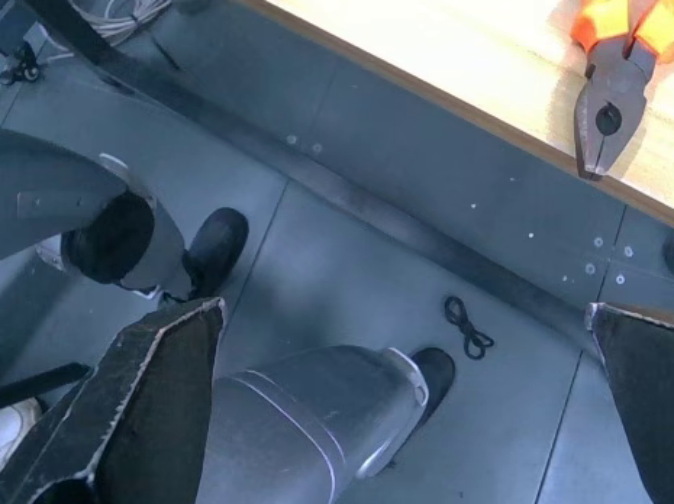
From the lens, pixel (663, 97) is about 23 cm away.
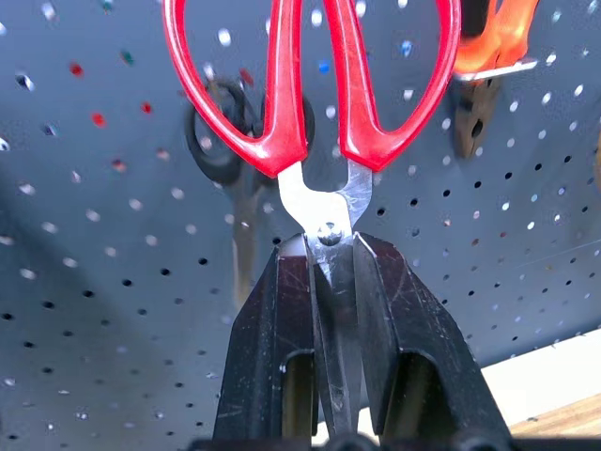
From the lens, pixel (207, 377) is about 29 cm away.
